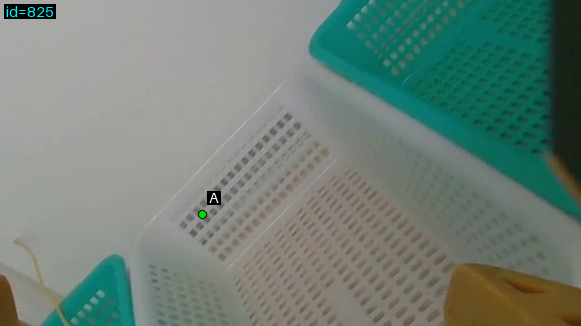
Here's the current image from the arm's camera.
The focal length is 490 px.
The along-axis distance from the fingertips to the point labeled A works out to 0.34 metres.
